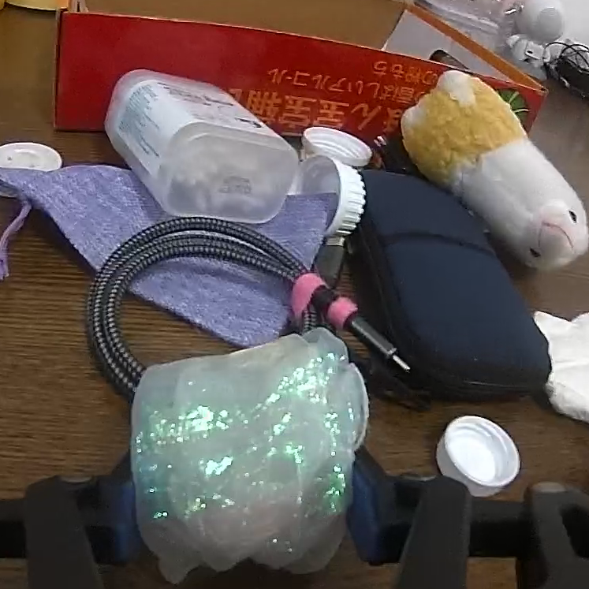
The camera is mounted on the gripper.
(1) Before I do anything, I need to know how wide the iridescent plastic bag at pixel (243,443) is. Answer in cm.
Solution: Approx. 4.9 cm.
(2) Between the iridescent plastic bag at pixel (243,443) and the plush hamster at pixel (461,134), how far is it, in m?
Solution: Approx. 0.213 m.
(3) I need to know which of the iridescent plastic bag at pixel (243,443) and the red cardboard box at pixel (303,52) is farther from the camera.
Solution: The red cardboard box.
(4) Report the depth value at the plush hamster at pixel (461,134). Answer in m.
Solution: Approx. 0.270 m.
